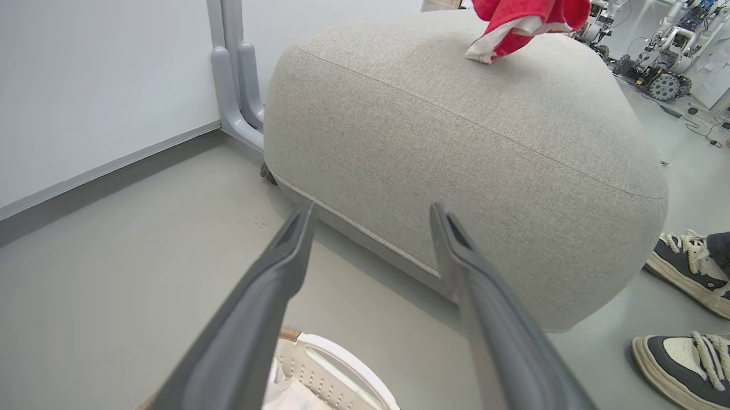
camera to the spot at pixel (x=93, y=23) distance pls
The spot at pixel (x=93, y=23) has a depth from the camera of 37.2 cm.
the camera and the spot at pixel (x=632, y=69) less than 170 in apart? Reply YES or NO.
YES
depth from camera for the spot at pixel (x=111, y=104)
The estimated depth of the spot at pixel (x=111, y=104) from the camera is 44.5 cm.
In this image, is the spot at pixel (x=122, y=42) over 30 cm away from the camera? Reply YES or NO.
YES
